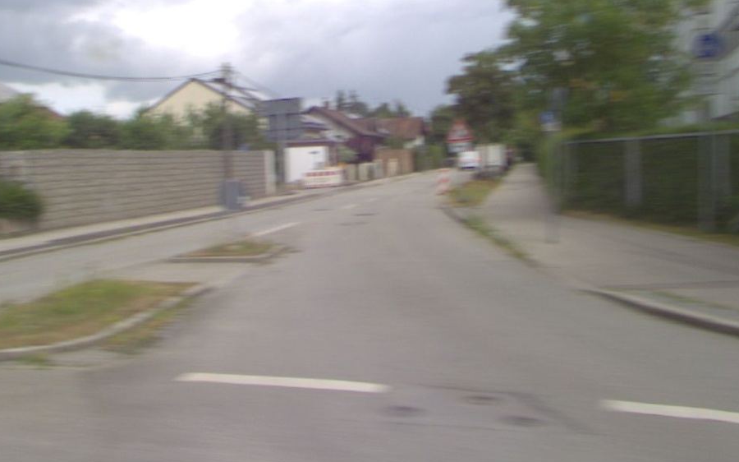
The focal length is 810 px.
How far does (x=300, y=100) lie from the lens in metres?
41.7

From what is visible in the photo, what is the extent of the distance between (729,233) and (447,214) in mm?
10620

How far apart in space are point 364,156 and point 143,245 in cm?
5044

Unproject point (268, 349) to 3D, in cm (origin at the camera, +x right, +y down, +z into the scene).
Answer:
(-89, 100, 707)

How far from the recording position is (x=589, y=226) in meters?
17.6

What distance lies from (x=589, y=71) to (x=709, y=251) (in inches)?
293

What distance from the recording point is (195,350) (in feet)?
23.3

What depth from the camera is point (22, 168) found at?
20638 millimetres

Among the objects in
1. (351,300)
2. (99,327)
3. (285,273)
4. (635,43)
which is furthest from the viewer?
(635,43)

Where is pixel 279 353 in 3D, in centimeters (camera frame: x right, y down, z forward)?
(-78, 102, 690)

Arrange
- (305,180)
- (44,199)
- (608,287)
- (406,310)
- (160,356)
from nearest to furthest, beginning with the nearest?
(160,356) → (406,310) → (608,287) → (44,199) → (305,180)

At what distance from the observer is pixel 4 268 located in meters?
14.1

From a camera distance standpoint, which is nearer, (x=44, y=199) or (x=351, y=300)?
(x=351, y=300)

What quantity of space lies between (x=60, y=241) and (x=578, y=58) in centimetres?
1309

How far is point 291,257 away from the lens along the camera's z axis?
1460 cm

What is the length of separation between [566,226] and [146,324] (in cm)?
1166

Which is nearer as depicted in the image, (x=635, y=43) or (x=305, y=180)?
(x=635, y=43)

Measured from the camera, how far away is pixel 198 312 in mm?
9183

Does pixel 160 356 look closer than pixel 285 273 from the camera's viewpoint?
Yes

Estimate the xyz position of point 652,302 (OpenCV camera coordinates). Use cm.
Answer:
(292, 72, 871)

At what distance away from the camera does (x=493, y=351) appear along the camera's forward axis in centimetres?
687

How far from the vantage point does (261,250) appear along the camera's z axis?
48.7 feet

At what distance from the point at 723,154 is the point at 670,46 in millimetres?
5580
